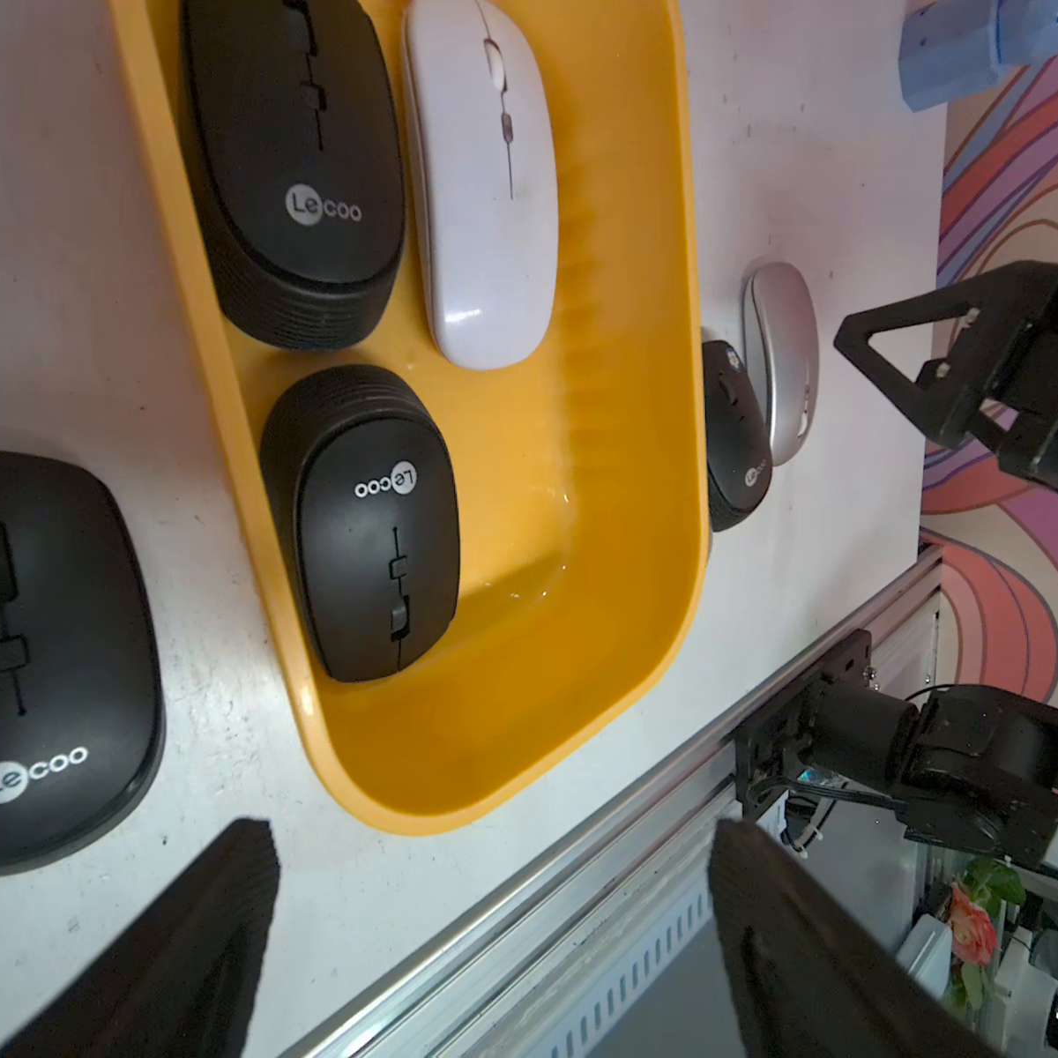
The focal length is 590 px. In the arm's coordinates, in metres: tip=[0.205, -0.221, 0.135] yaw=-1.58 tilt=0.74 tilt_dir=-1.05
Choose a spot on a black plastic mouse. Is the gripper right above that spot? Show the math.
Black plastic mouse: at (359, 479)
Going straight down, the gripper lands at: (335, 722)
Offset right in the image ≈ 0.023 m
Offset up in the image ≈ 0.051 m
Image right, in the arm's axes = (cos(yaw), sin(yaw)) = (cos(-1.58), sin(-1.58)) = (-0.009, -1.000)
Image up, in the arm's axes = (-sin(yaw), cos(yaw)) = (1.000, -0.009)
Move = offset right × image right + offset up × image up = 0.023 × (-0.009, -1.000) + 0.051 × (1.000, -0.009) = (0.051, -0.023) m
Goal = tip + move = (0.205, -0.221) + (0.051, -0.023) = (0.256, -0.244) m
Distance to move = √(0.051² + (-0.023)²) = 0.056 m
Lined up (within 0.02 m)? 0.056 ≥ 0.02, so no
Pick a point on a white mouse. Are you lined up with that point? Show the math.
White mouse: at (782, 339)
Going straight down, the gripper lands at: (335, 722)
Offset right in the image ≈ 0.290 m
Offset up in the image ≈ 0.115 m
Image right, in the arm's axes = (cos(yaw), sin(yaw)) = (cos(-1.58), sin(-1.58)) = (-0.009, -1.000)
Image up, in the arm's axes = (-sin(yaw), cos(yaw)) = (1.000, -0.009)
Move = offset right × image right + offset up × image up = 0.290 × (-0.009, -1.000) + 0.115 × (1.000, -0.009) = (0.112, -0.291) m
Goal = tip + move = (0.205, -0.221) + (0.112, -0.291) = (0.317, -0.512) m
Distance to move = √(0.112² + (-0.291)²) = 0.312 m
Lined up (within 0.02 m)? 0.312 ≥ 0.02, so no
